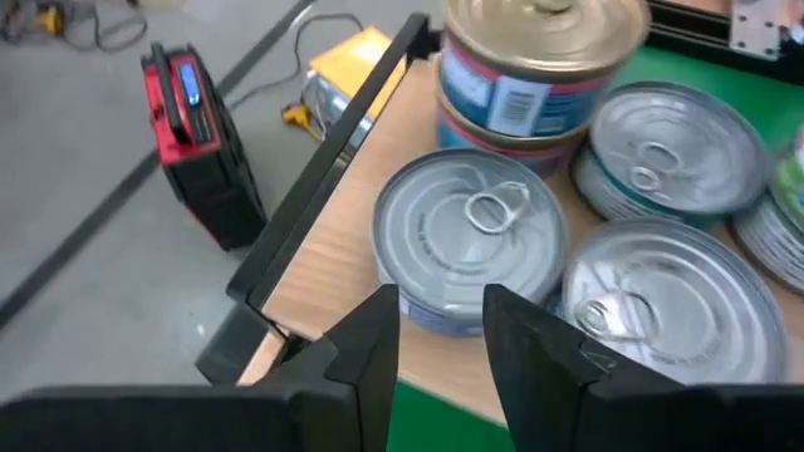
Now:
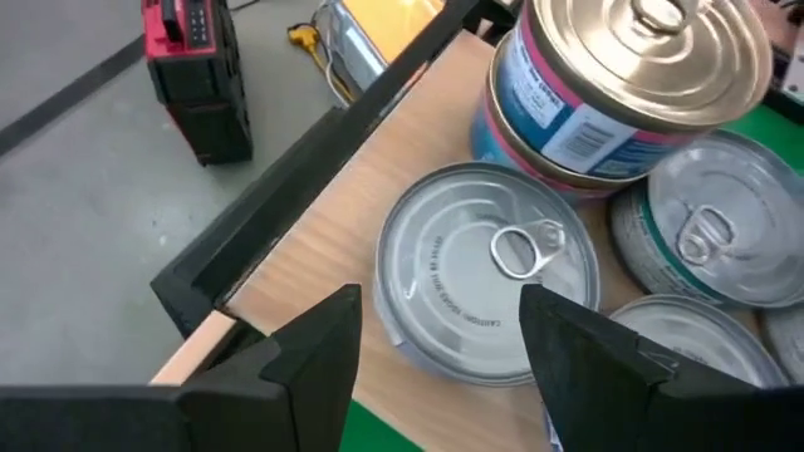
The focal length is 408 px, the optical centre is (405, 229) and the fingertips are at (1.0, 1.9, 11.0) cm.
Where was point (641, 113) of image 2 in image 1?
[550, 71]
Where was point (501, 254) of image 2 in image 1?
[476, 216]
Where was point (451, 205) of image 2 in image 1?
[425, 189]
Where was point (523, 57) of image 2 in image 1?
[452, 56]
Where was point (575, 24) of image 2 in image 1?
[484, 20]
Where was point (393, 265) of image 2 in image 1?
[388, 246]
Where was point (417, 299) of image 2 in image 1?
[413, 266]
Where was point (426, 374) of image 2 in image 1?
[436, 335]
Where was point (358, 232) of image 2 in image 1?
[358, 234]
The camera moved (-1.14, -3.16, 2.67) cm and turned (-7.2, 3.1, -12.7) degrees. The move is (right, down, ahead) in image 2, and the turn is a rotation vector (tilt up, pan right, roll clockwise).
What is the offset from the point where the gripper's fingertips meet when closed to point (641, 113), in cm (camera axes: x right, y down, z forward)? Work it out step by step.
Match in image 1: (550, 71)
Lens distortion: small
Without the rotation = (550, 71) rotated by (7.2, -3.1, 12.7) degrees = (570, 49)
Parallax in x = 570 - 641 = -71 px
Pixels from centre = 570 - 405 = 165 px
Depth = (focal length · move right - pixels from centre · move ahead) / parallax = (408 · (-1.14) - 165 · 2.67) / (-71) = (-465.12 - 440.55) / (-71) = -905.67 / (-71) = 12.8 cm
Right of the camera = (x - centre x) · depth / focal length = (641 - 405) · 12.8 / 408 = 7.4 cm
Down from the camera = (y - centre y) · depth / focal length = (113 - 229) · 12.8 / 408 = -3.6 cm
Offset = (right, down, depth) - fingertips = (7.4, -3.6, 12.8) - (1.0, 1.9, 11.0) = (6.4, -5.5, 1.8) cm
Would closing now pinch that exact spot? no
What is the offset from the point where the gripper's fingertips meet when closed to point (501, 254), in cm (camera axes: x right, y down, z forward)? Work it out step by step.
Match in image 1: (476, 216)
Lens distortion: small
Without the rotation = (476, 216) rotated by (7.2, -3.1, 12.7) degrees = (461, 179)
Parallax in y = 179 - 254 = -75 px
Pixels from centre = 179 - 229 = -50 px
Depth = (focal length · move down - pixels from centre · move ahead) / parallax = (408 · (-3.16) - (-50) · 2.67) / (-75) = (-1289.28 - (-133.5)) / (-75) = -1155.78 / (-75) = 15.4 cm
Right of the camera = (x - centre x) · depth / focal length = (501 - 405) · 15.4 / 408 = 3.6 cm
Down from the camera = (y - centre y) · depth / focal length = (254 - 229) · 15.4 / 408 = 0.9 cm
Offset = (right, down, depth) - fingertips = (3.6, 0.9, 15.4) - (1.0, 1.9, 11.0) = (2.6, -1.0, 4.4) cm
Would closing now pinch that exact spot? no
